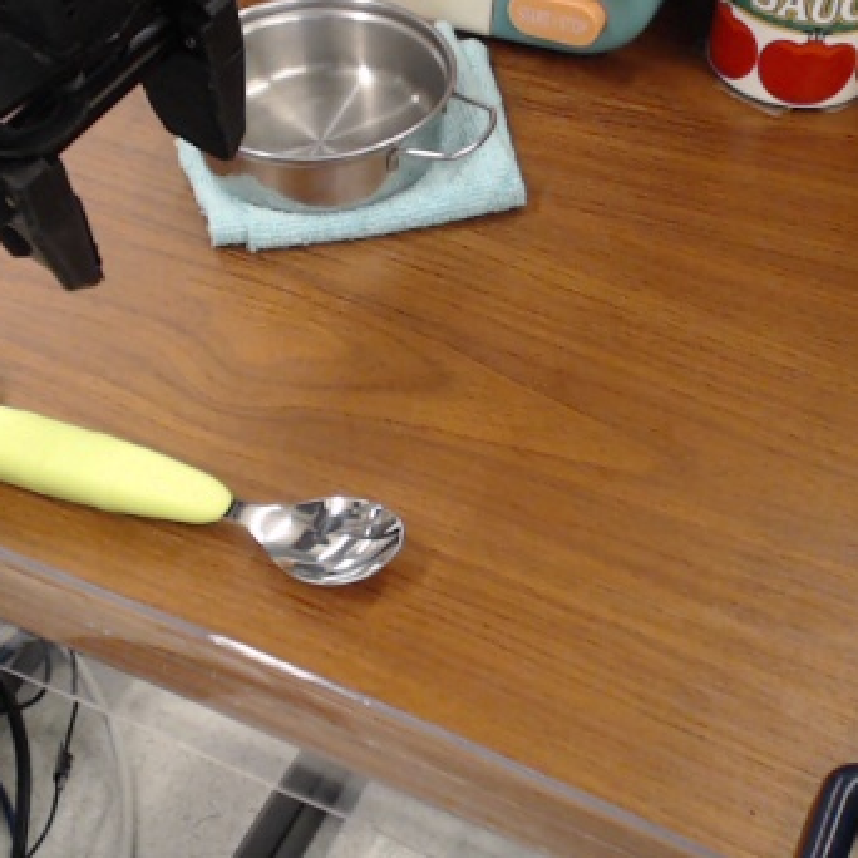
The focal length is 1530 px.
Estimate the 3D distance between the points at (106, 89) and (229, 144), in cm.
4.9
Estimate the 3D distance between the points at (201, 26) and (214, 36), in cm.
0.6
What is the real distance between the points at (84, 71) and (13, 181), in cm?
3.9
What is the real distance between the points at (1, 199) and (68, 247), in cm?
2.2
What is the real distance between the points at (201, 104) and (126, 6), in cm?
5.3
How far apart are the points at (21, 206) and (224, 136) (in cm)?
7.3
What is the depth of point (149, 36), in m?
0.37
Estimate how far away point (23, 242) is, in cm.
39.0
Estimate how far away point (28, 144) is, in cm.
35.4
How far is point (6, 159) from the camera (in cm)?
34.6
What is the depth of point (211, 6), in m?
0.38
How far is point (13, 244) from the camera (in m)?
0.39
